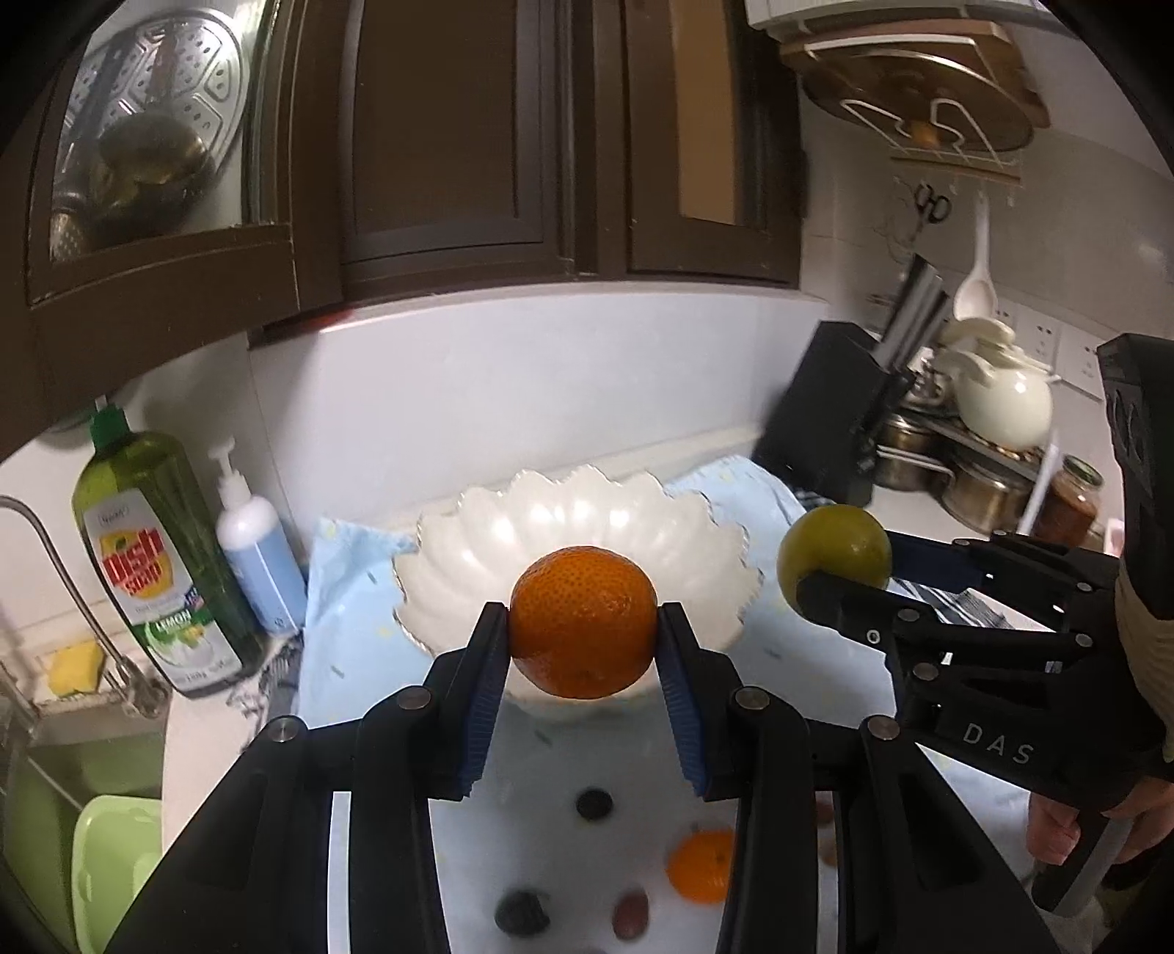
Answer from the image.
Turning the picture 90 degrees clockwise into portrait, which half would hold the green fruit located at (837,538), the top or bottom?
Bottom
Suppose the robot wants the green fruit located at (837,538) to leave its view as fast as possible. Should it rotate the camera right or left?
Left
